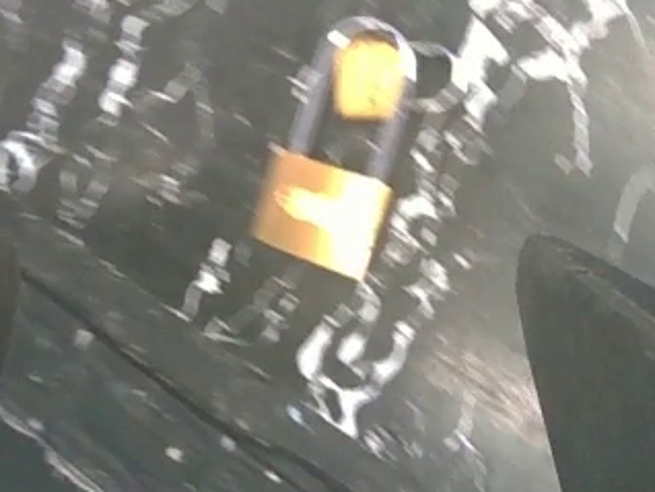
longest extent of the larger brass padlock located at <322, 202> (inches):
4.6
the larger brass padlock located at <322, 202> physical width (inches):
2.1
